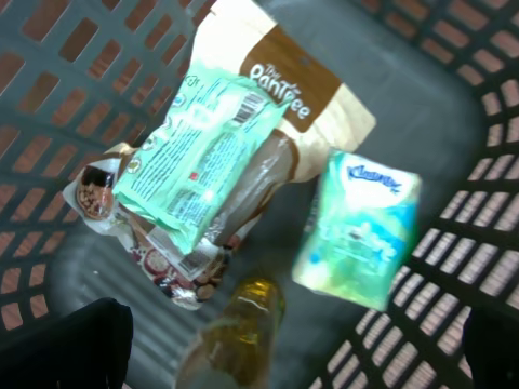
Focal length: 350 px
For the blue-and-white tissue pack near (362, 231) and the brown pouch near (319, 108) to be equally far from the camera by moving only the brown pouch near (319, 108), should the brown pouch near (319, 108) go away from the camera or toward the camera?
Answer:
Toward the camera
If the blue-and-white tissue pack near (362, 231) slid sideways at a constant speed, which way, right or left, would get it out of the photo later?
Answer:
Left
After a left-right flip of the image, is the green packet near (200, 152) to the right or left of the blue-and-white tissue pack near (362, 231)?
Answer:
Right
Sliding the brown pouch near (319, 108) away from the green packet near (200, 152)? Push it right or left, as the camera sees it?
Answer:
Right
To make the blue-and-white tissue pack near (362, 231) as far from the camera as the brown pouch near (319, 108), which way would the blue-and-white tissue pack near (362, 231) need to move, away from the camera or toward the camera?
Answer:
Away from the camera
After rotating the image 180 degrees, would the brown pouch near (319, 108) be shown lower than the blue-and-white tissue pack near (362, 231)?
Answer:
Yes
